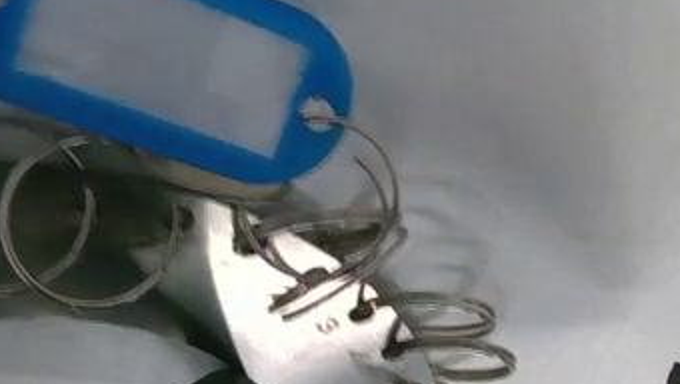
<question>How far away from the viewer does the spot at column 519, row 169 sit?</question>
<answer>13.6 centimeters.</answer>
<question>Relative to the spot at column 321, row 121, how far back does the spot at column 463, row 329 sit?</question>
<answer>3.2 centimeters.</answer>
<question>is the spot at column 41, row 205 closer than 6.5 centimeters to the camera
Write 1 for yes and 0 for no.</question>
<answer>0</answer>
